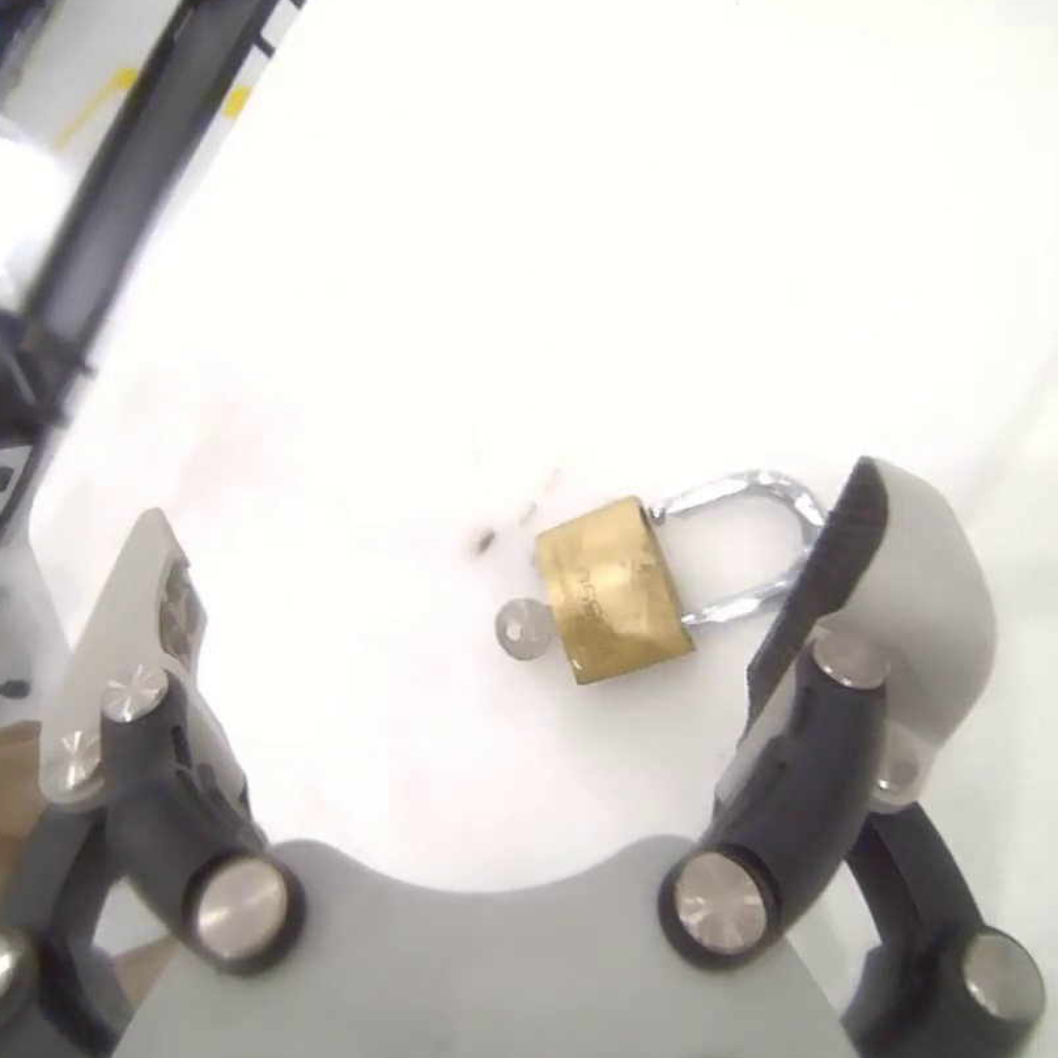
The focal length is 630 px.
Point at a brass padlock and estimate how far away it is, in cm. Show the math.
Location: (615, 610)
Edges: (633, 497), (687, 652)
Apparent span = sqrt((687 - 633)^2 + (652 - 497)^2) = 164 px
True span ≈ 4.5 cm
Depth = focal length * true span / apparent span = 630 * 4.5 / 164 = 17.3 cm
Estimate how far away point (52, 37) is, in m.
2.806
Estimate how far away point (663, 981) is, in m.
0.054
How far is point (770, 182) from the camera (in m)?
0.195
